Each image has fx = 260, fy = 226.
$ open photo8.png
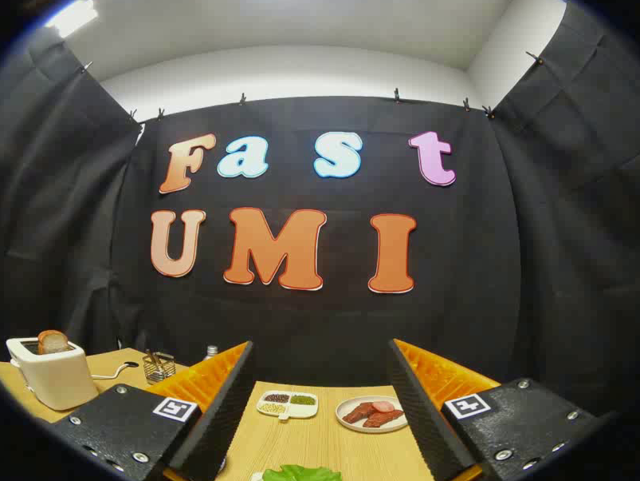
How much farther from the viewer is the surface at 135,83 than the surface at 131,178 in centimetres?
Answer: The depth of the surface at 135,83 exceeds that of the surface at 131,178 by 51.1 cm.
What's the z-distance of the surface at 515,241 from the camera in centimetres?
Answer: The distance from the camera to the surface at 515,241 is 83.1 cm.
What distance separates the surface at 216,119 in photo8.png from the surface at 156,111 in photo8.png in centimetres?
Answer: The segment joining the surface at 216,119 in photo8.png and the surface at 156,111 in photo8.png has a length of 66.7 cm.
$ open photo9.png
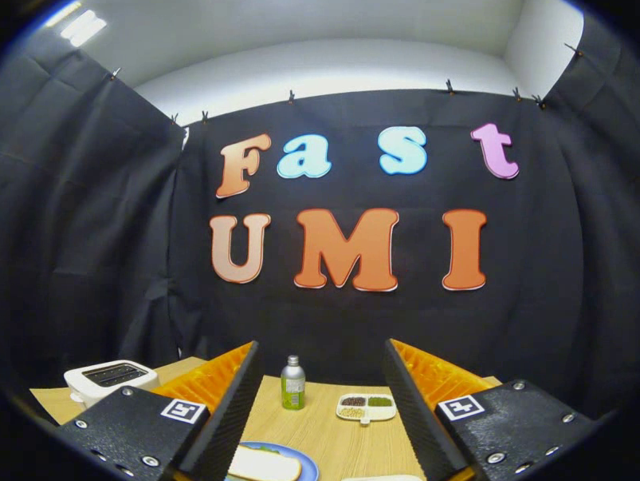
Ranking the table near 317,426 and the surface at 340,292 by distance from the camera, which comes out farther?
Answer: Of the table near 317,426 and the surface at 340,292, the more distant from the viewpoint is the surface at 340,292.
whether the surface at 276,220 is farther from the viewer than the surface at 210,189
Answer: no
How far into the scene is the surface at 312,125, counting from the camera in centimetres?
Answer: In this image, the depth of the surface at 312,125 is roughly 111.8 cm.
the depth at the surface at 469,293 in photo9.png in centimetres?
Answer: The distance from the camera to the surface at 469,293 in photo9.png is 78.8 cm.
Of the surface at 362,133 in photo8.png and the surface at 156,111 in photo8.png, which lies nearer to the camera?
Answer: Between the surface at 362,133 in photo8.png and the surface at 156,111 in photo8.png, the one that comes first in depth is the surface at 362,133 in photo8.png.
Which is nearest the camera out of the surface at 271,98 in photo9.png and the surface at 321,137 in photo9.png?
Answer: Of the two, the surface at 271,98 in photo9.png and the surface at 321,137 in photo9.png, the one nearest the camera is the surface at 321,137 in photo9.png.
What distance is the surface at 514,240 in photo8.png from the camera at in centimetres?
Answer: Relative to the camera, the surface at 514,240 in photo8.png sits at a depth of 83.2 cm.
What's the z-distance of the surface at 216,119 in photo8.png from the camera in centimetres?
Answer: The depth of the surface at 216,119 in photo8.png is 118.8 cm.
